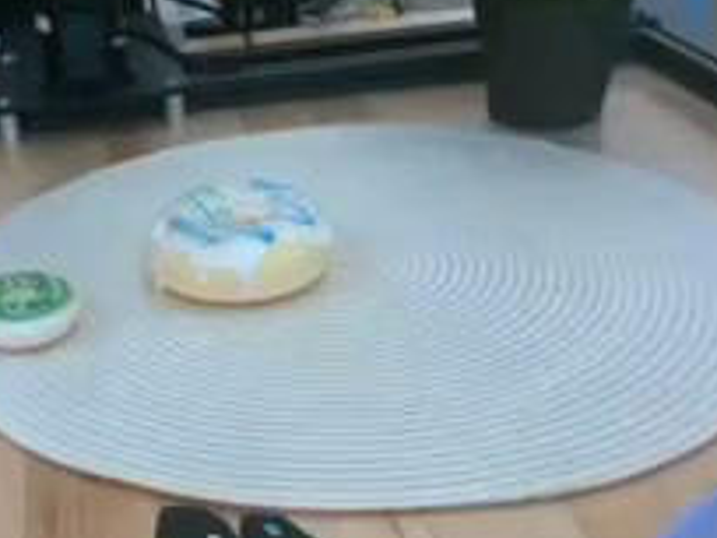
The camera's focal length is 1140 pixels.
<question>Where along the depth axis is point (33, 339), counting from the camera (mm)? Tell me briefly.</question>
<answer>In camera coordinates, point (33, 339) has a depth of 467 mm.</answer>
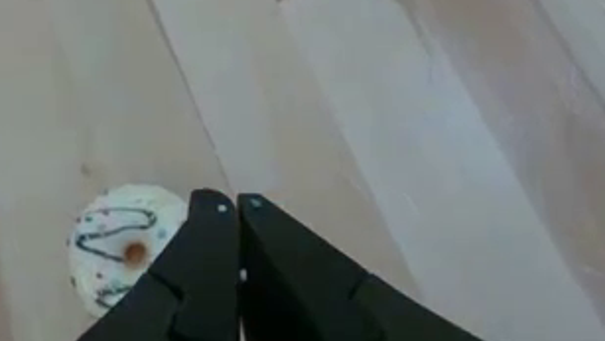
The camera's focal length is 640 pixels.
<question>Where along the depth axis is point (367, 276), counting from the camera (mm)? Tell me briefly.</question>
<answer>In camera coordinates, point (367, 276) has a depth of 78 mm.</answer>
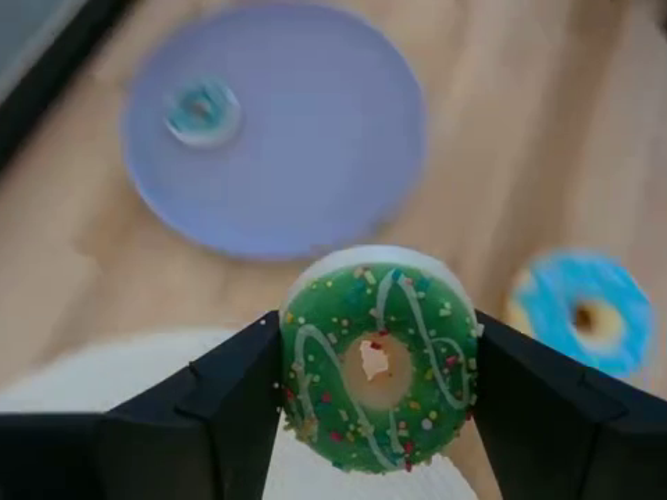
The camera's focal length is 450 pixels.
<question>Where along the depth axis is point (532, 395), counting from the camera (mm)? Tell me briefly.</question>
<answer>In camera coordinates, point (532, 395) has a depth of 72 mm.</answer>
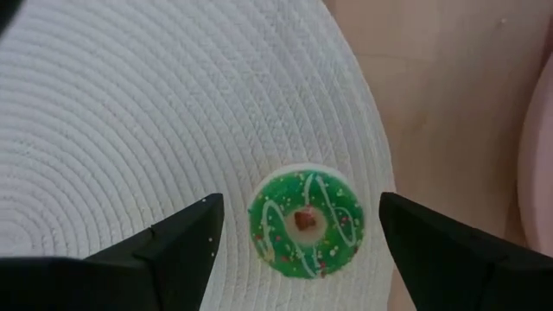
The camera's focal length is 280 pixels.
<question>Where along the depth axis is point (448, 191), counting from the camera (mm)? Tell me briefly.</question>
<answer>In camera coordinates, point (448, 191) has a depth of 124 mm.</answer>
